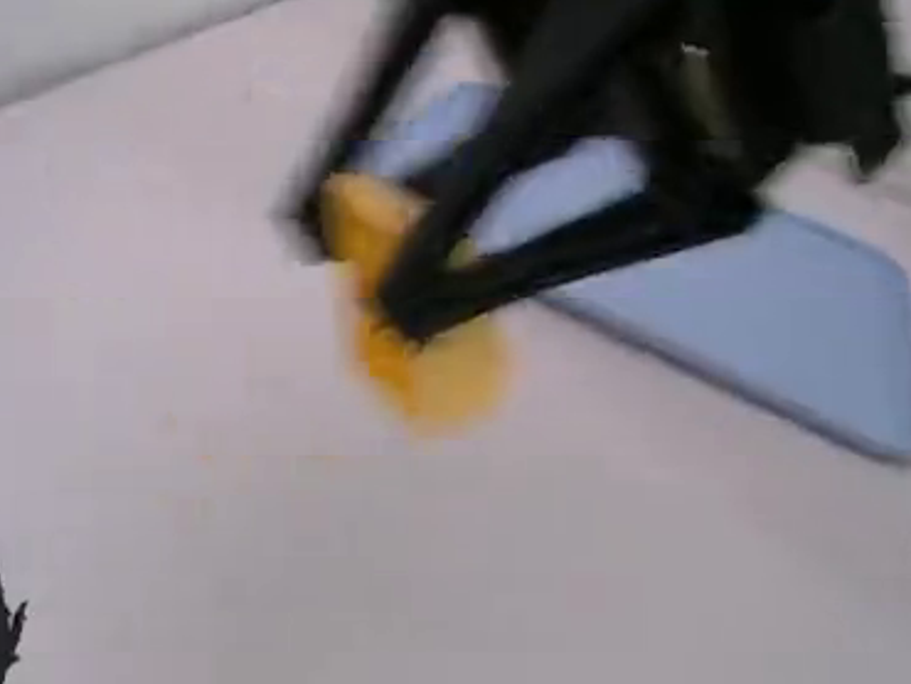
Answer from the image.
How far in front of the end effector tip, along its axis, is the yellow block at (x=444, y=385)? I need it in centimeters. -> 9.9
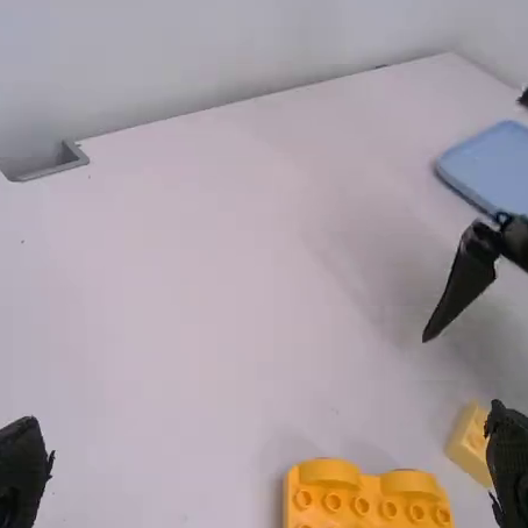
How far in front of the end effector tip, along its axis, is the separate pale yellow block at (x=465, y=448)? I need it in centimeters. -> 13.5
